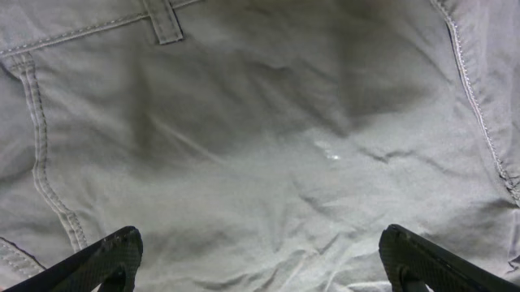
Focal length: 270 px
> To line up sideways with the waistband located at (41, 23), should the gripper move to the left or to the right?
left
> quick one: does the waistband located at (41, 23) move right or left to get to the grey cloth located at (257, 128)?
right
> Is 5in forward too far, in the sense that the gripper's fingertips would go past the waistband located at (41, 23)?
yes
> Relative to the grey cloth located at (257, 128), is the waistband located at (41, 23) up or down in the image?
up
